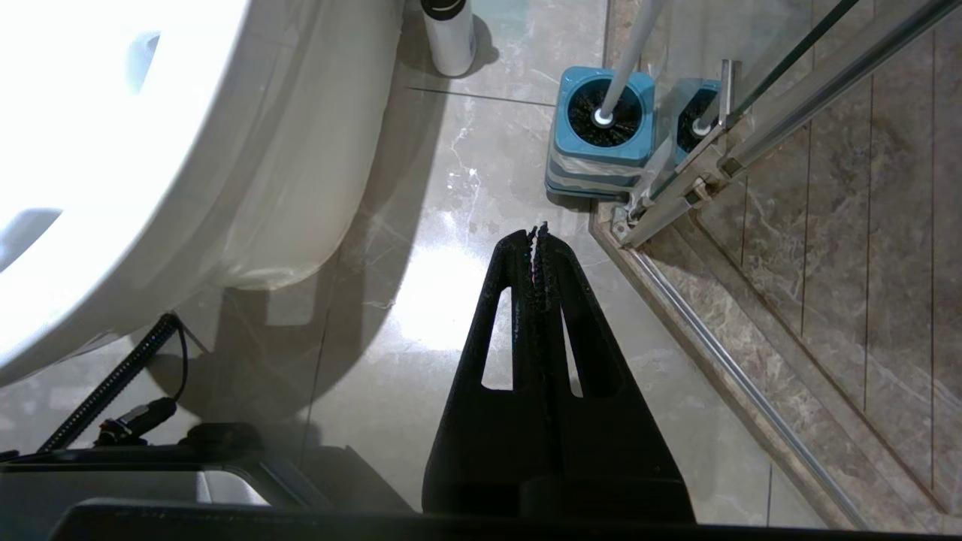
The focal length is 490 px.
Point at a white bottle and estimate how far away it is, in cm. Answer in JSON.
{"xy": [449, 34], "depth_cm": 60.3}
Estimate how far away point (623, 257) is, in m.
0.62
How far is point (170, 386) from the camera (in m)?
0.65
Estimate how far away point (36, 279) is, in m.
0.25
